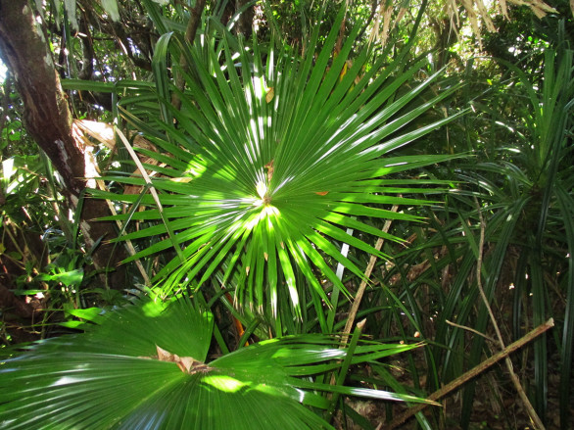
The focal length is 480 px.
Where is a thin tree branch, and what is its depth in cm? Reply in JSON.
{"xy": [364, 282], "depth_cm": 139.9}
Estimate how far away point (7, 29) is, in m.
1.508
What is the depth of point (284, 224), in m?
1.319
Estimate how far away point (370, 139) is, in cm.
131.0
